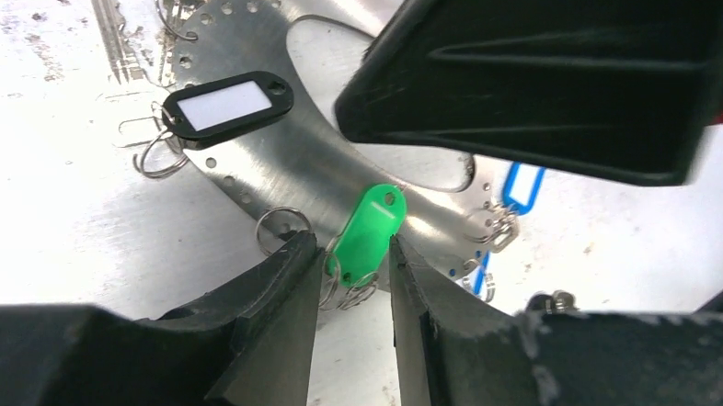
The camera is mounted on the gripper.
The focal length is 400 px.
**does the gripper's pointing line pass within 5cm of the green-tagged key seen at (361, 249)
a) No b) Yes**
b

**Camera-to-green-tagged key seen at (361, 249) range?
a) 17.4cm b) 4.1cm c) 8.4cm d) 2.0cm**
a

